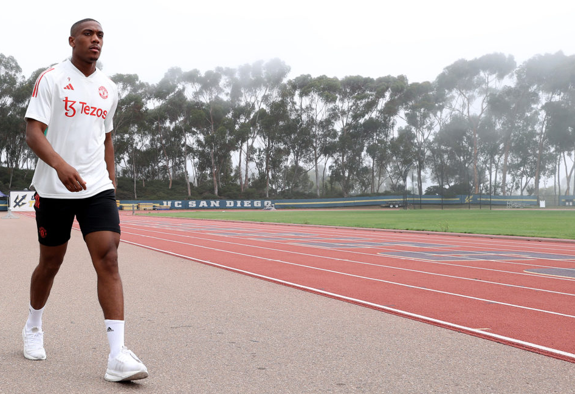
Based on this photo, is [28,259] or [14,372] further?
[28,259]

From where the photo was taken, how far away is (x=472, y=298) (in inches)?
221

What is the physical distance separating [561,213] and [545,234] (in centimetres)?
2451

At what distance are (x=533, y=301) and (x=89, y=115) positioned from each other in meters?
4.83

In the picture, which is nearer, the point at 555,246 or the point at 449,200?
the point at 555,246

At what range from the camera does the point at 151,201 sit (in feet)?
200

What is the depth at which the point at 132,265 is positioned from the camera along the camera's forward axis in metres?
8.74

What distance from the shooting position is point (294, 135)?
69.3 meters

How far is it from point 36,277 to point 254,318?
78.3 inches

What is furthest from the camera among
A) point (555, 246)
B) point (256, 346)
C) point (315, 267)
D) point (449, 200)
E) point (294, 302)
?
point (449, 200)

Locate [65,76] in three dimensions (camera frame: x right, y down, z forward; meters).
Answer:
(-1.39, -0.76, 3.18)

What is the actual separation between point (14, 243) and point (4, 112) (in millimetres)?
58061

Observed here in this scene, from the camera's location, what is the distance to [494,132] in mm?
68937

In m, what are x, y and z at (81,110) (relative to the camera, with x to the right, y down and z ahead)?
(-1.29, -0.54, 3.18)

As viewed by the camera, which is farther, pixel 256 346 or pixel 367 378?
pixel 256 346

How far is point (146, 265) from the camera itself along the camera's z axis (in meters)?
8.78

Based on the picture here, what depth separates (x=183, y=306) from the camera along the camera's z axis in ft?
17.3

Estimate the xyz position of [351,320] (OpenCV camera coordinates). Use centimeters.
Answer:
(59, 114, 463)

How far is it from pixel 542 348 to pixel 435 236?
13.0 metres

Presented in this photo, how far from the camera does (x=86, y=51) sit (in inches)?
127

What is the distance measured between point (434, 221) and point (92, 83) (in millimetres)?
24554

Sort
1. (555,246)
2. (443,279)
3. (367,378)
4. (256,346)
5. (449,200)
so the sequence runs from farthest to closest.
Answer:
(449,200) → (555,246) → (443,279) → (256,346) → (367,378)

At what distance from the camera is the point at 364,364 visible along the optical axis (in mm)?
3317
